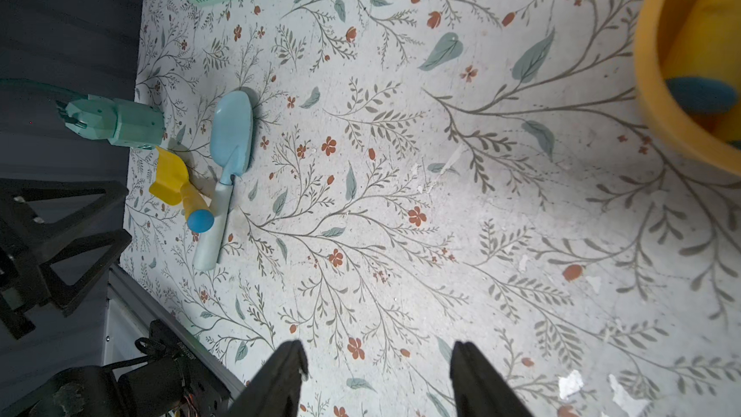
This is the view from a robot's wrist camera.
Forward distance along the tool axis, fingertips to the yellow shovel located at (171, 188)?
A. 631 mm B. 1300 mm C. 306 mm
C

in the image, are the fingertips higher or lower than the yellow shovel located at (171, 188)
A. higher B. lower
B

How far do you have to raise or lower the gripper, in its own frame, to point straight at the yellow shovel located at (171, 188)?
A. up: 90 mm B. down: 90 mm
B

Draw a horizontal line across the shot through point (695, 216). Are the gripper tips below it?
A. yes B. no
A

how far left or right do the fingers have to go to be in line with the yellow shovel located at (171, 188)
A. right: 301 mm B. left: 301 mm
B

